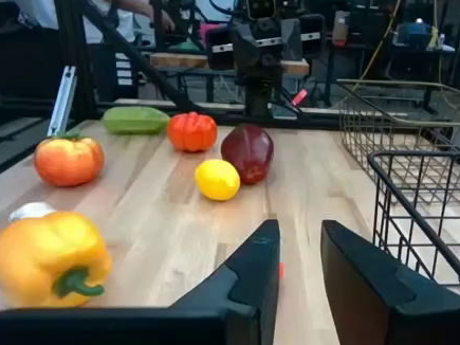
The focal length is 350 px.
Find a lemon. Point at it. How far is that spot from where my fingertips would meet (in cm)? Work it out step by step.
Where the fingertips would meet: at (309, 239), depth ≈ 10.9 cm
Lemon: at (217, 176), depth ≈ 42.5 cm
Ahead = object depth − fingertip depth = 42.5 − 10.9 = 31.6 cm
Right of the fingertips ≈ -8.3 cm
Down from the fingertips ≈ -2.4 cm
Total distance = √(ahead² + right² + down²) = √(31.6² + (-8.3)² + (-2.4)²) = 32.8 cm
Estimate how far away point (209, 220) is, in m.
0.407
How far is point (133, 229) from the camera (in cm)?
38.2
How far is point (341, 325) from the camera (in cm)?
8.7
